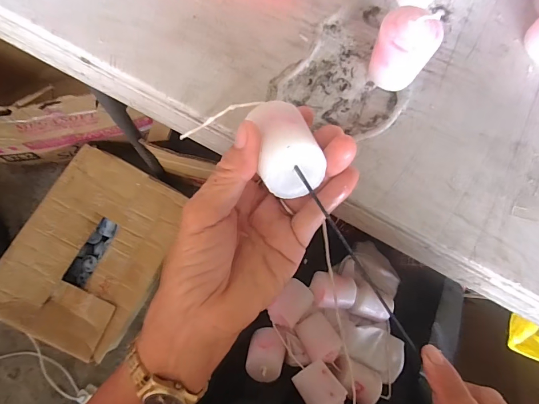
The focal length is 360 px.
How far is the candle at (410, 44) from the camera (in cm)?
24.4
